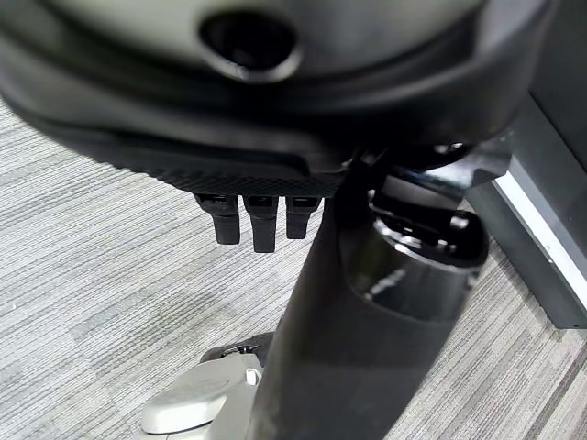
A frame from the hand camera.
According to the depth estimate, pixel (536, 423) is 74 cm from the camera.
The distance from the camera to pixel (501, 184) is 78 cm.
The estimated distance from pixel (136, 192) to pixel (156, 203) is 5 cm.
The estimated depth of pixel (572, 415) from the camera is 78 cm.
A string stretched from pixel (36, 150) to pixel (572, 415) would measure 151 cm.
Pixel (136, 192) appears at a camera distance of 60 cm.
